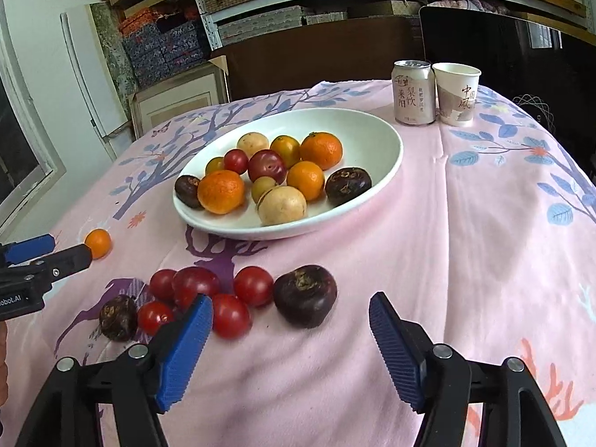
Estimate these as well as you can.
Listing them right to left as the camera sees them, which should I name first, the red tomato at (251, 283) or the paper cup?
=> The paper cup.
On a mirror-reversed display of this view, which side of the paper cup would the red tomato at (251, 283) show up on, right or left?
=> Right.
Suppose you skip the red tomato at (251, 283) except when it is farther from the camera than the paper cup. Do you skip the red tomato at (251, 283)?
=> Yes.
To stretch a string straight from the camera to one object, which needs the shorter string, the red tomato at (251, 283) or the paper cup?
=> The red tomato.
